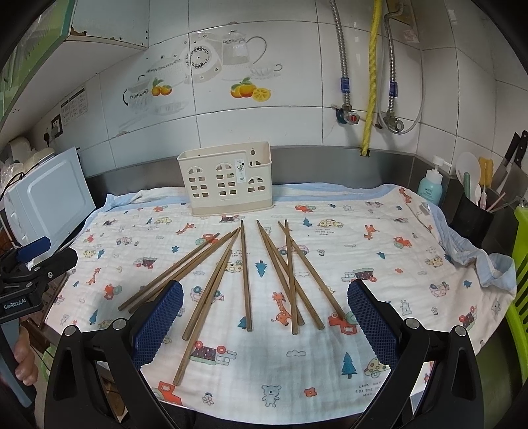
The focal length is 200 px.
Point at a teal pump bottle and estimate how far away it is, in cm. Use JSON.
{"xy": [429, 188], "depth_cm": 36.3}
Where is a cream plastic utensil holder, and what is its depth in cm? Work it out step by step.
Pixel: (226, 179)
Edges: (185, 185), (271, 173)
Apparent size = sqrt((271 - 185)**2 + (185 - 173)**2) = 87 px
True size ~ 18.8 cm
Depth = focal length * true size / apparent size = 200 * 18.8 / 87 = 43.2 cm
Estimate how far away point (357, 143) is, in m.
0.491
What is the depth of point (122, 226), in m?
0.444
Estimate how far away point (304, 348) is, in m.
0.203
